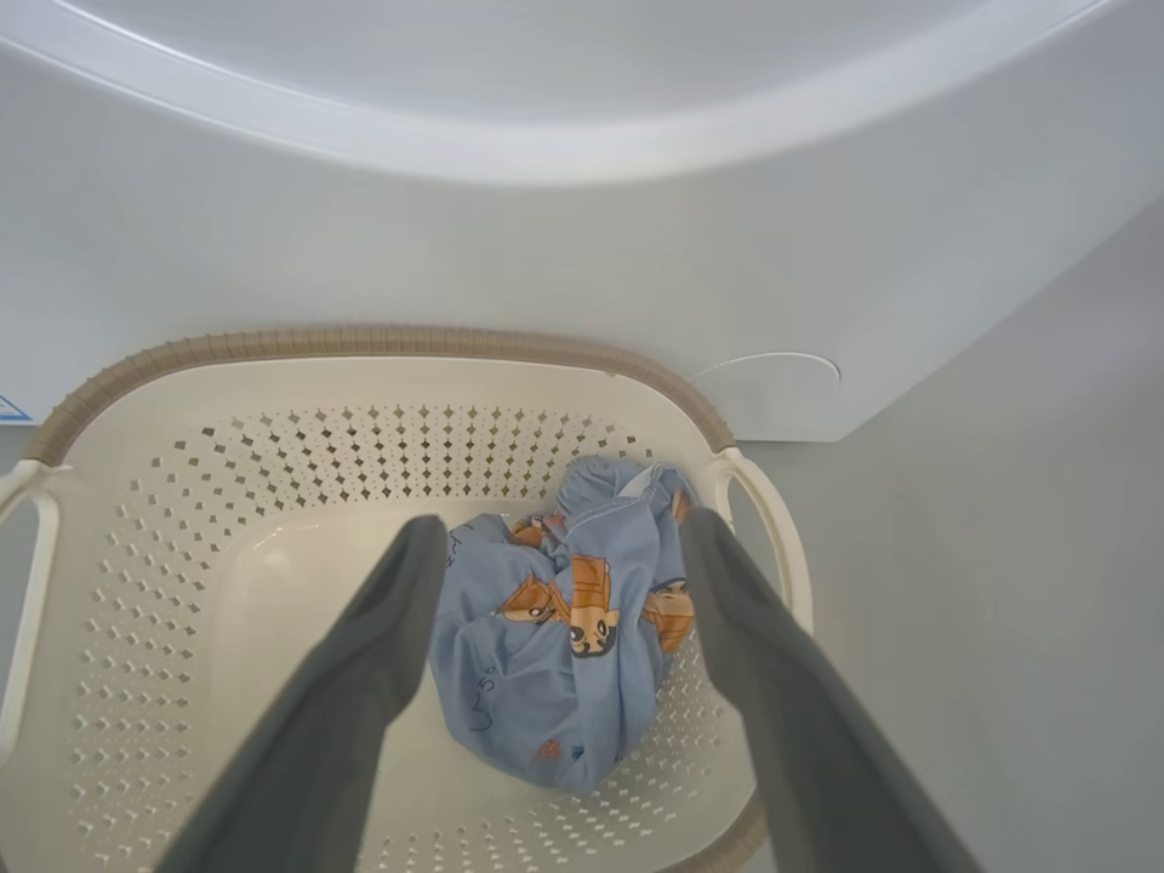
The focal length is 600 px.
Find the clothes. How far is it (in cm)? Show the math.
Location: (555, 656)
Opposite edges: (537, 785), (590, 456)
Apparent size = √((590 − 537)² + (785 − 456)²) = 333 px
Actual size ≈ 16.5 cm
Depth = focal length × actual size / apparent size = 600 × 16.5 / 333 = 29.7 cm
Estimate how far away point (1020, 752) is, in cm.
37.8
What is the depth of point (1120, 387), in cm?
55.6
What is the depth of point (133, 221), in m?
0.196
